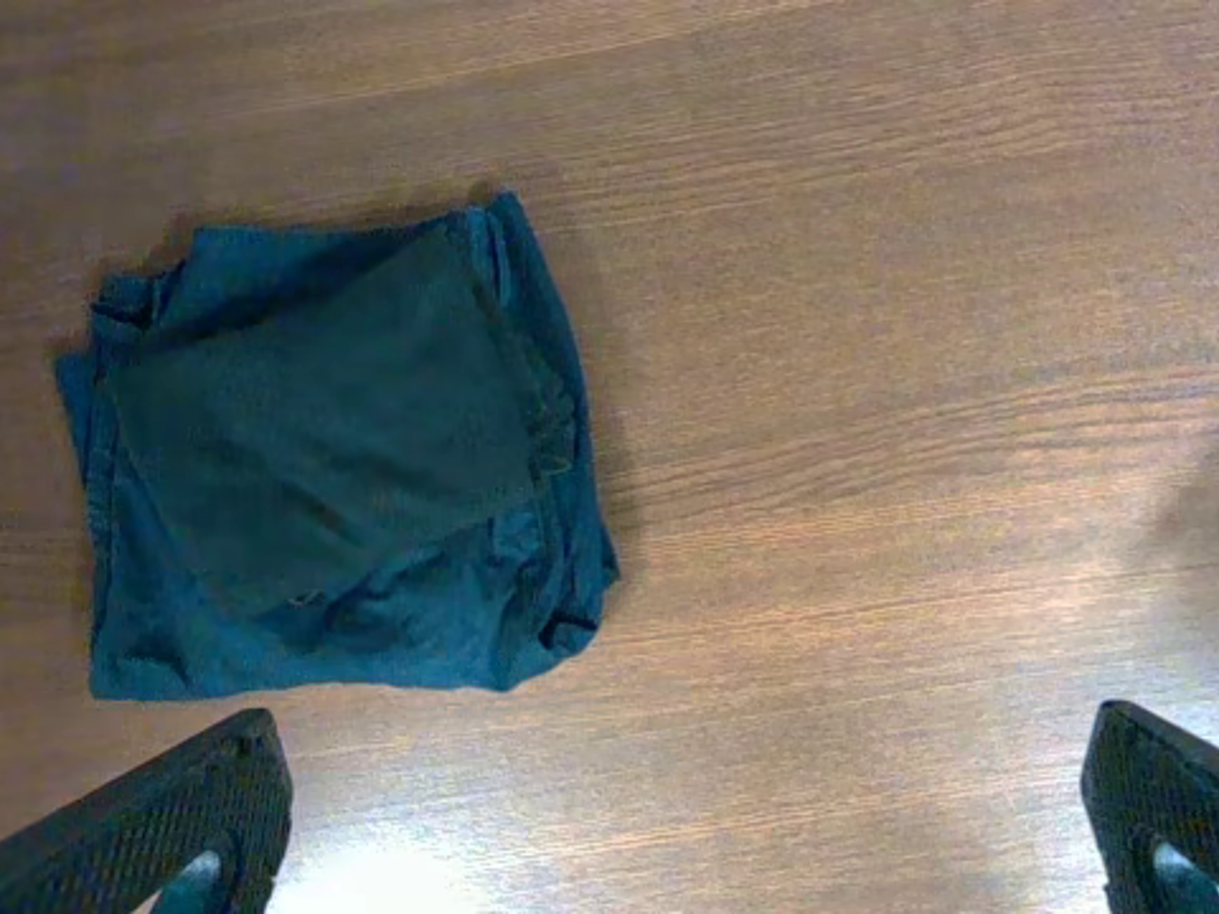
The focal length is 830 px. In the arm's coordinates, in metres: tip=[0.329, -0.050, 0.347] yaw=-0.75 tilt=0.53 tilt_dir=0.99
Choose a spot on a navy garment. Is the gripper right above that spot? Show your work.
Navy garment: pixel (473, 610)
Spot straight below the gripper: (753, 564)
Offset right in the image ≈ -0.142 m
Offset up in the image ≈ -0.023 m
Image right, in the arm's axes = (cos(yaw), sin(yaw)) = (cos(-0.75), sin(-0.75)) = (0.732, -0.682)
Image up, in the arm's axes = (-sin(yaw), cos(yaw)) = (0.682, 0.732)
Move = offset right * image right + offset up * image up = -0.142 * (0.732, -0.682) + (-0.023) * (0.682, 0.732) = (-0.120, 0.080) m
New position = tip + move = (0.329, -0.050) + (-0.120, 0.080) = (0.209, 0.030) m
Length of the move = sqrt((-0.120)^2 + 0.080^2) = 0.144 m
Lined up (within 0.02 m)? 0.144 >= 0.02, so no
